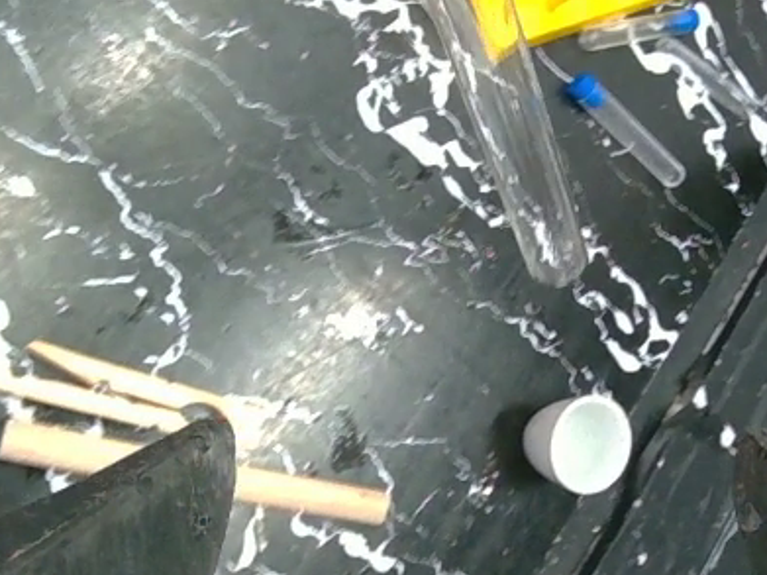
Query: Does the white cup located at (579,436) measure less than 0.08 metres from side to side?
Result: Yes
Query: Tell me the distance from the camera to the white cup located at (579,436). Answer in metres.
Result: About 0.391 metres
